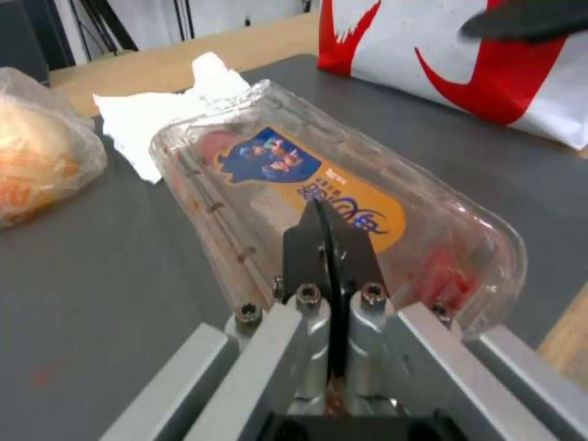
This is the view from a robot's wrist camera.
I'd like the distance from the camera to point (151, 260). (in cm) 17 centimeters
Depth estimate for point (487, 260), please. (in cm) 17 centimeters
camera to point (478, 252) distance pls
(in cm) 17 centimeters
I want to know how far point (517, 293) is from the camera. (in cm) 15 centimeters
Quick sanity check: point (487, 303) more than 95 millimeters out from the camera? Yes
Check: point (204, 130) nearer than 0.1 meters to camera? No
